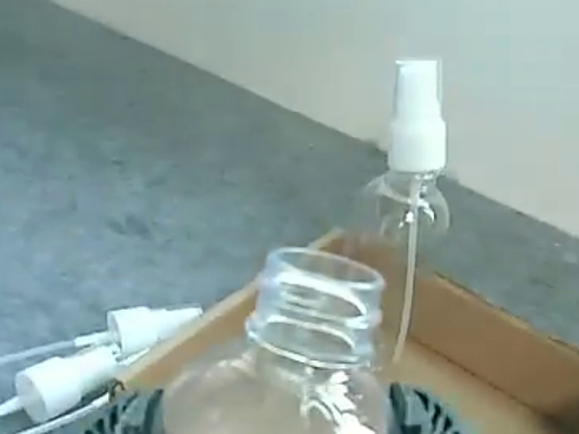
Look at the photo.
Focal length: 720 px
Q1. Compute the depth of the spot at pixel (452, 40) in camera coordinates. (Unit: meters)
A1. 0.476 meters

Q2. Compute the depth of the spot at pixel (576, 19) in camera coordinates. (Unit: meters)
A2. 0.429 meters

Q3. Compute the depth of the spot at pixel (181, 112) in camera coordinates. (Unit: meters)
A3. 0.530 meters

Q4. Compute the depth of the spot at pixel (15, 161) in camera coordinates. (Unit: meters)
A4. 0.444 meters

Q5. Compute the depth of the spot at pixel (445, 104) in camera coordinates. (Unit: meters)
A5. 0.492 meters

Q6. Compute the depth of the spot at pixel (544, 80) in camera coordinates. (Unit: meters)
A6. 0.451 meters

